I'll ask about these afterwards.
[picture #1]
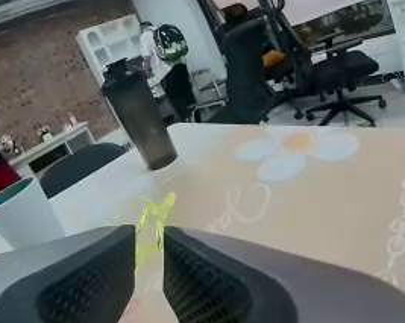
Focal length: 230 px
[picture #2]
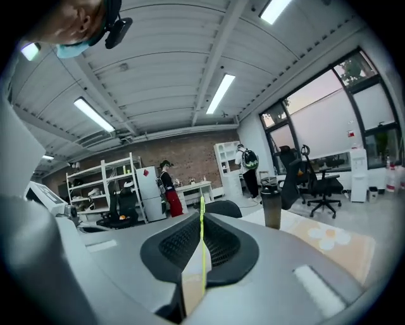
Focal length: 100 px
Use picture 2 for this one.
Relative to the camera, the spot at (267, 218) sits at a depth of 1.1 ft.
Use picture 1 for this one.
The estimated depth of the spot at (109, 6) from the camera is 9.5 ft.
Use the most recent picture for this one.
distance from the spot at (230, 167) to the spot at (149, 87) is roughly 10.5 ft
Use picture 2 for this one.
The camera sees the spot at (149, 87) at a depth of 4.6 ft.
